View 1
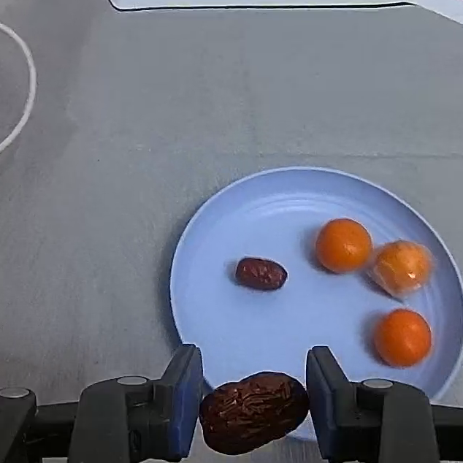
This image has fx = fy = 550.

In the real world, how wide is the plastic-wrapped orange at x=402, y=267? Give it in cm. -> 4.0 cm
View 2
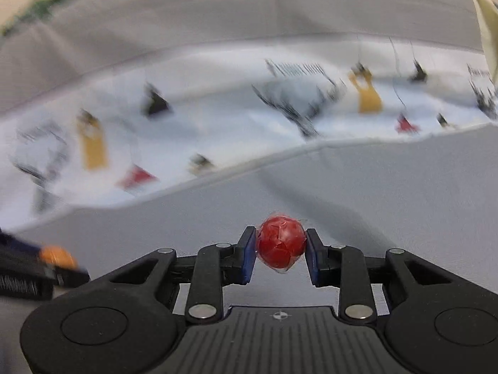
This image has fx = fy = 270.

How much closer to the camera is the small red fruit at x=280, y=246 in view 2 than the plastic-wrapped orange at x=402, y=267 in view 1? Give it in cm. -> 22.1 cm
